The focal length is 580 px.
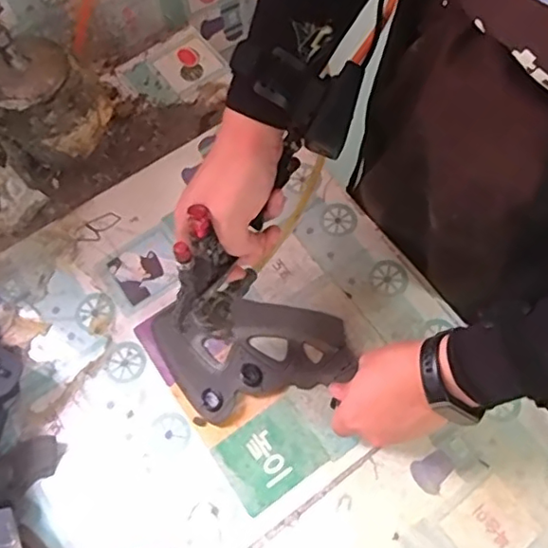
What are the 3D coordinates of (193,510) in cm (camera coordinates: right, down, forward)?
(-7.0, 21.0, 53.2)

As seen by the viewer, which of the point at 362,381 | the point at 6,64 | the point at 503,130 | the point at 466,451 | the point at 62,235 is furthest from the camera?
the point at 62,235

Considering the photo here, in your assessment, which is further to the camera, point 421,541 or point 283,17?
point 421,541

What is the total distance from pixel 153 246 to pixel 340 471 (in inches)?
11.78

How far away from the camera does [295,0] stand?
0.40 metres

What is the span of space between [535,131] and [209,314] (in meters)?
0.28

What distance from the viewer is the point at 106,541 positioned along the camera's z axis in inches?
20.74

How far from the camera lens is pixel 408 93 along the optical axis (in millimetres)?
438

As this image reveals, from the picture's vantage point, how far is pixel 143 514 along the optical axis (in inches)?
21.03

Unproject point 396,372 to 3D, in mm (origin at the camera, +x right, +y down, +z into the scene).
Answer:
(96, 76, 451)

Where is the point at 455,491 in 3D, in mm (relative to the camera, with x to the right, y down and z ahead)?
(161, 192, 511)

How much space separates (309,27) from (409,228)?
0.734ft

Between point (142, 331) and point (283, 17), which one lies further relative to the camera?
point (142, 331)

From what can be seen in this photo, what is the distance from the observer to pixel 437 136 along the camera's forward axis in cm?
41.7

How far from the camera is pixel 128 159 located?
2.211ft

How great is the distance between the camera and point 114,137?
0.68m

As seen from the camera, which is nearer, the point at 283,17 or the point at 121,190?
the point at 283,17

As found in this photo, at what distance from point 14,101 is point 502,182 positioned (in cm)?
45.2

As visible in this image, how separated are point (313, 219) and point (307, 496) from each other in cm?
27.7

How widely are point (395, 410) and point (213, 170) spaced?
0.749 feet

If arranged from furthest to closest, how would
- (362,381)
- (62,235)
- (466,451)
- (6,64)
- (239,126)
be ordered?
(62,235)
(6,64)
(466,451)
(362,381)
(239,126)

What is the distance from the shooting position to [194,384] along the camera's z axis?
0.57m

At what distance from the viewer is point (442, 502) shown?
0.51 meters
